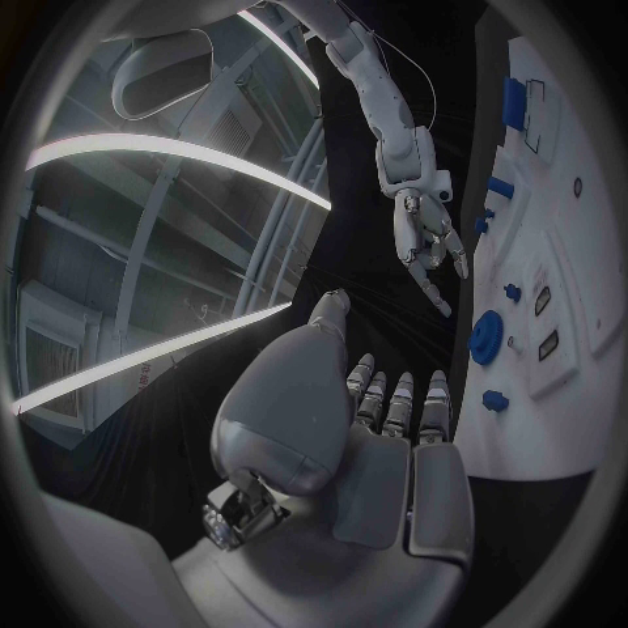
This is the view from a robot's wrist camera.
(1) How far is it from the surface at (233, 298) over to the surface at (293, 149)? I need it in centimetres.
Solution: Best guess: 207.1 cm.
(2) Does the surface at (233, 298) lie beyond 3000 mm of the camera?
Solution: No
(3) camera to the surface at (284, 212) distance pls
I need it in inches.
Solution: It's about 92.3 in away.
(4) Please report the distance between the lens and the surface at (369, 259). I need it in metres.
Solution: The camera is 1.271 m from the surface at (369, 259).
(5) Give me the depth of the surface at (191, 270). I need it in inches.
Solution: It's 72.1 in away.
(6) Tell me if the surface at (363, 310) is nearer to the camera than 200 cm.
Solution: Yes
